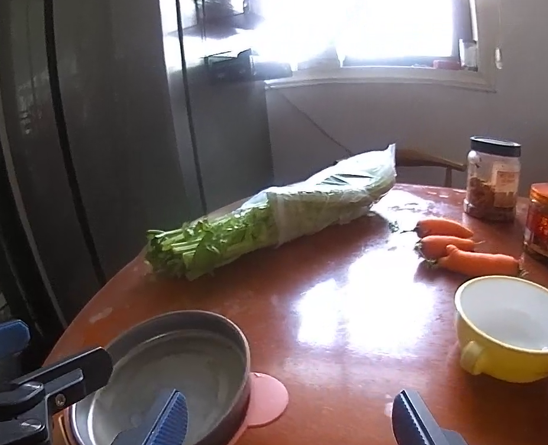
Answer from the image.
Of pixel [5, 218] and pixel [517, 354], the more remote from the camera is pixel [5, 218].
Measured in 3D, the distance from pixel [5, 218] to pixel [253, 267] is 145.9cm.
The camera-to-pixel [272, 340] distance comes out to 31.7cm.
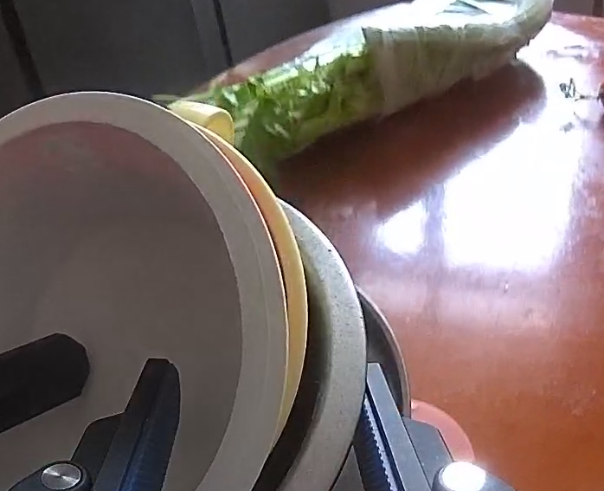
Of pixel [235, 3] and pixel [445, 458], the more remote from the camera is pixel [235, 3].
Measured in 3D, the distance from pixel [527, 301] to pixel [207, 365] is 18.5cm.
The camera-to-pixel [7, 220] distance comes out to 12.8cm.
